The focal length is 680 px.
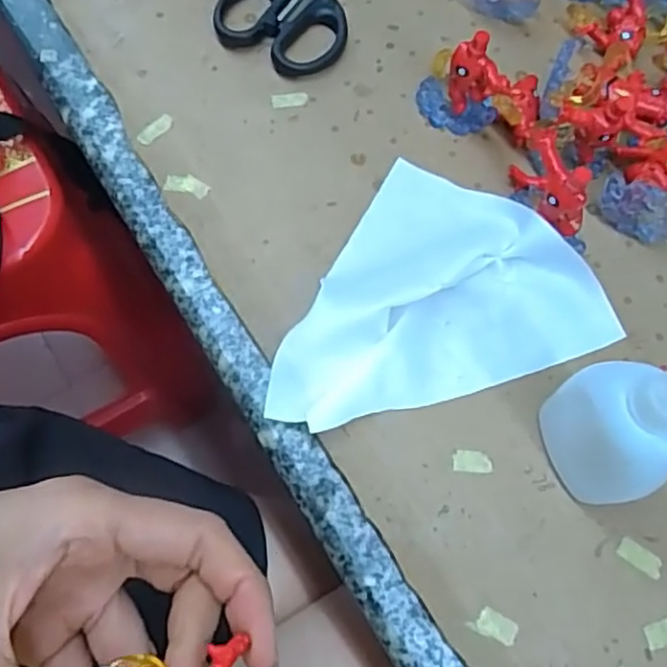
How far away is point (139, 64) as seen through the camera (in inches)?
12.79

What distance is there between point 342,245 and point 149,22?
16.1cm

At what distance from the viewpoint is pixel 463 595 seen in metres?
0.248

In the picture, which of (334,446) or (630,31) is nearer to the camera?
(334,446)

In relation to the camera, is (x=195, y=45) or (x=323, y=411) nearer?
(x=323, y=411)

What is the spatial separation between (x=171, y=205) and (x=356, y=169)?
3.38 inches

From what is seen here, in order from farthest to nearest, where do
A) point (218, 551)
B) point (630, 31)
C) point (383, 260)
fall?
point (630, 31) > point (383, 260) > point (218, 551)

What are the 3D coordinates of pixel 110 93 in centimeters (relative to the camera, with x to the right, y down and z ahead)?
(-10.9, -11.8, 32.6)

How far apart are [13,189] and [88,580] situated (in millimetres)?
458

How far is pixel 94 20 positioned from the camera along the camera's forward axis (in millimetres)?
334

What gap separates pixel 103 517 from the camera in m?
0.202

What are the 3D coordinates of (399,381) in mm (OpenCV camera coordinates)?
(26, 18, 268)

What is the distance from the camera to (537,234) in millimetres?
283

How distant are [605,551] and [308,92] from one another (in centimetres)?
23.5

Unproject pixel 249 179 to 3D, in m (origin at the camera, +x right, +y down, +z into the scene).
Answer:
(-0.038, -0.070, 0.305)

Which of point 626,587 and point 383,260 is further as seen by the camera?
point 383,260

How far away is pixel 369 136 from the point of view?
31.5cm

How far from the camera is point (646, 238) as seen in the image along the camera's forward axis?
0.296m

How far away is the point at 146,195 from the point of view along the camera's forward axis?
1.004 ft

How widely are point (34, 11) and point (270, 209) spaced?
0.174 m

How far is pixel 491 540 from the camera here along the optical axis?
0.833 feet

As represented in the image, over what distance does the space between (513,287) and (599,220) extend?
0.060 metres

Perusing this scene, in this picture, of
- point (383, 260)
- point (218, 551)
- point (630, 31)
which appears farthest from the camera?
point (630, 31)
